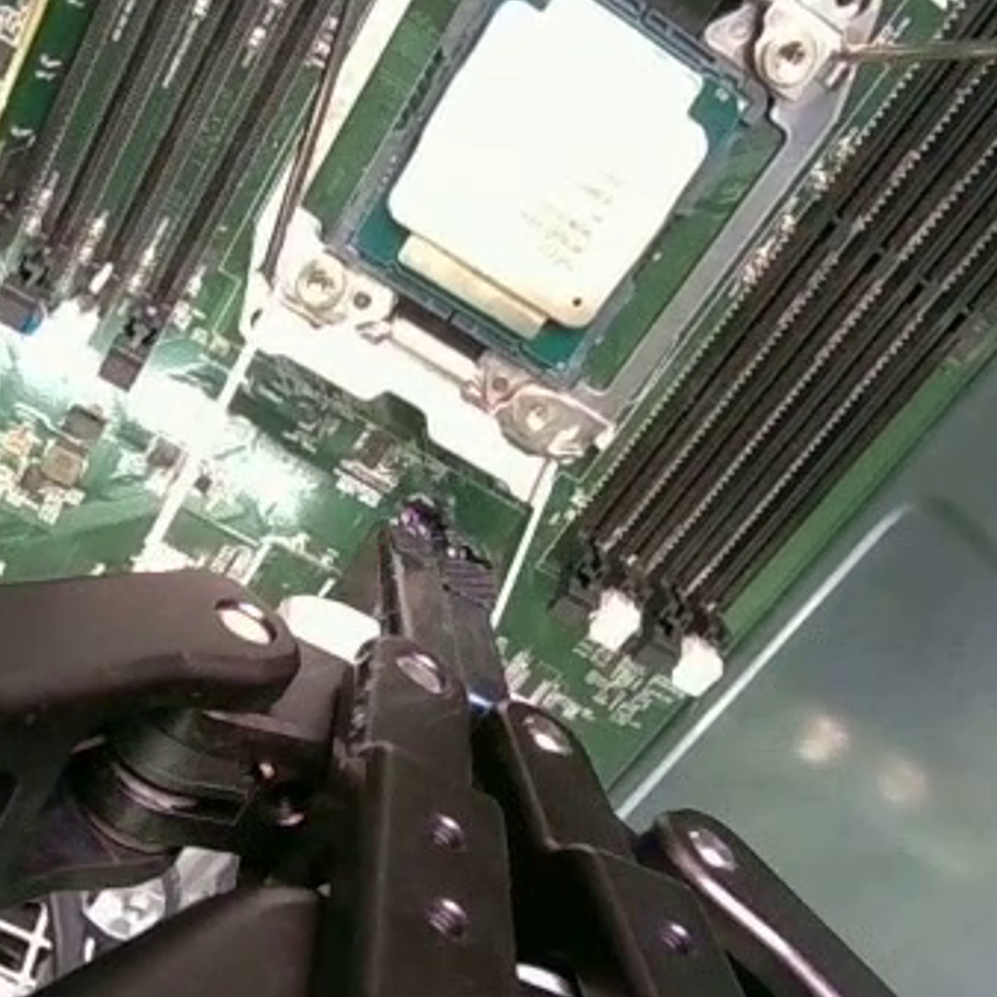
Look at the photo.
**width of the cpu seen at <567, 148>? Give it in centimeters.**
4 cm

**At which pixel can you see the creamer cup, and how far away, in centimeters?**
no creamer cup in view

